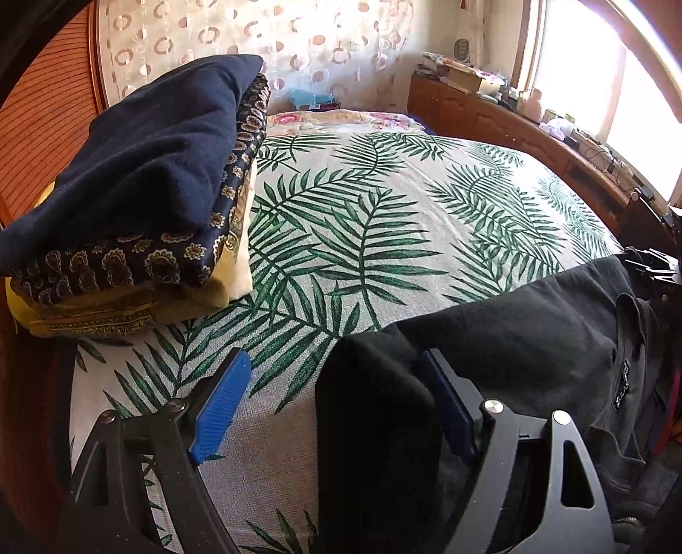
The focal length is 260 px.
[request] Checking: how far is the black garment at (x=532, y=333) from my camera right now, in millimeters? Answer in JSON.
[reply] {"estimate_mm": 119}
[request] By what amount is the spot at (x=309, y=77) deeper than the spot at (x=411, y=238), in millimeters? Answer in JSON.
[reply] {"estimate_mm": 1272}
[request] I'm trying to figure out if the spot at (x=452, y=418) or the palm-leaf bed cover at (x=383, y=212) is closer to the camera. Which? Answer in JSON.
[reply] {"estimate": "spot at (x=452, y=418)"}
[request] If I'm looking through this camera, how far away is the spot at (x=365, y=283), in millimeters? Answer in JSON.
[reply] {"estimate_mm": 150}
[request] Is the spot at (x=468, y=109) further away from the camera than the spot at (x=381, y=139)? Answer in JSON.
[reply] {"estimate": true}
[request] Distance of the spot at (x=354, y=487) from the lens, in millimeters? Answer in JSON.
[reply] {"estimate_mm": 83}
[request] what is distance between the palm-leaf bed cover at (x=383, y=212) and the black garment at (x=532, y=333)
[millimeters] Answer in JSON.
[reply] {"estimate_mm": 135}
